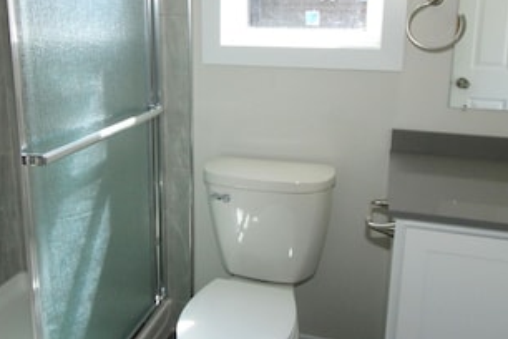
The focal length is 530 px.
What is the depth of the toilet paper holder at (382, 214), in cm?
153.7
